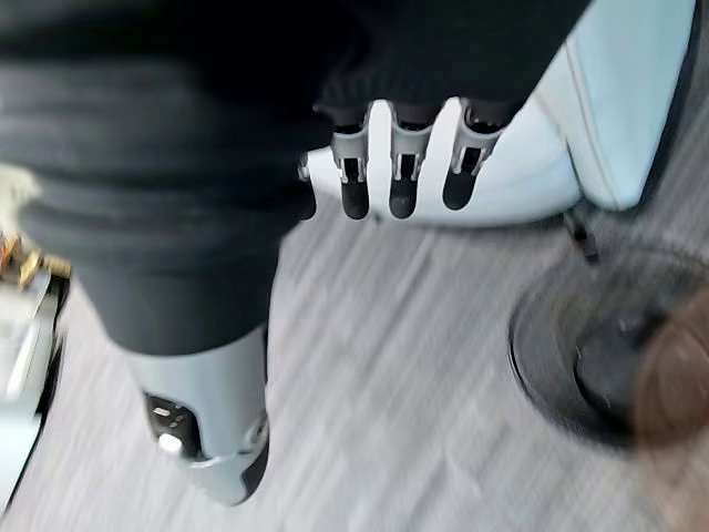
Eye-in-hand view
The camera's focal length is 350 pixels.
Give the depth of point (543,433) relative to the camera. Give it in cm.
60.8 cm
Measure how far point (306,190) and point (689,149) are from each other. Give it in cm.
79.4 cm
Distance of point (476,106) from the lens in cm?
9.1 cm
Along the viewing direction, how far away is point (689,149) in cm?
56.7 cm
